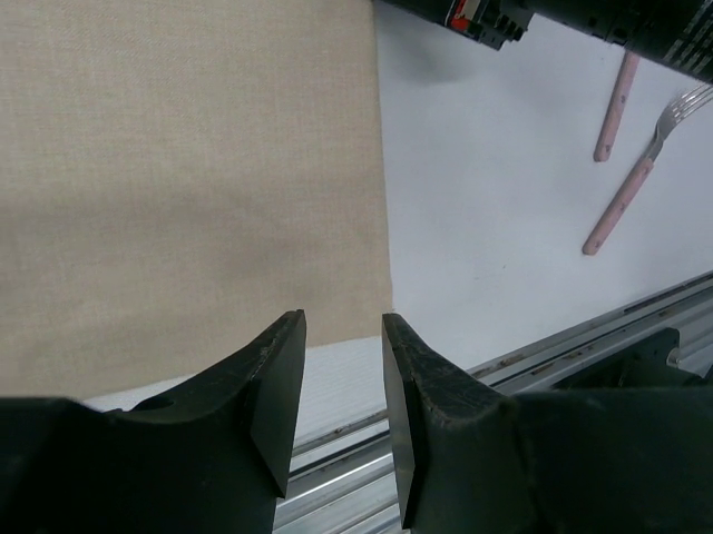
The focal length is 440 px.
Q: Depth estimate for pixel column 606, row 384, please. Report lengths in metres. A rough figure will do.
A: about 0.45m
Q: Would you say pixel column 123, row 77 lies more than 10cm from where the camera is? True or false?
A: true
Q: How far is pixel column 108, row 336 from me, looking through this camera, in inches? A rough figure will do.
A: about 9in
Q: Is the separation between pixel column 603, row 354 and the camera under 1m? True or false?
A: true
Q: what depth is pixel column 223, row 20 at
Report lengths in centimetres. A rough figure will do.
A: about 23cm
